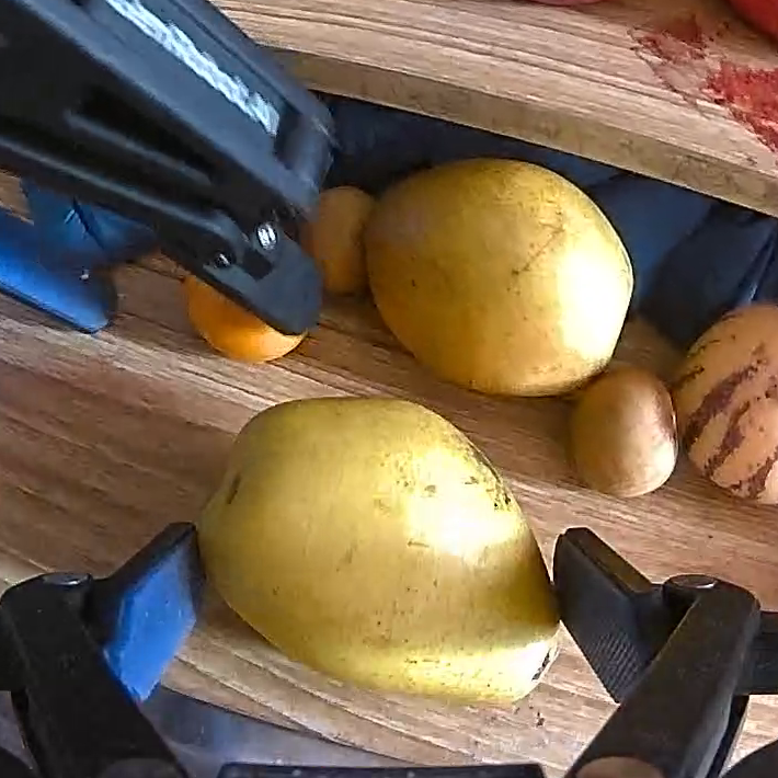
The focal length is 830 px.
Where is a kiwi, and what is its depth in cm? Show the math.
Location: (624, 430)
Endpoints: (615, 368), (628, 498)
Size in the image = √((628 − 615)² + (498 − 368)²) = 131 px
Actual size ≈ 3.0 cm
Depth = focal length × actual size ÷ size in the image = 830 × 3.0 ÷ 131 = 19.0 cm
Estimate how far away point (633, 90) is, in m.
0.180
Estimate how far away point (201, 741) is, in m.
0.146
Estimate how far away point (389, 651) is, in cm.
11.8
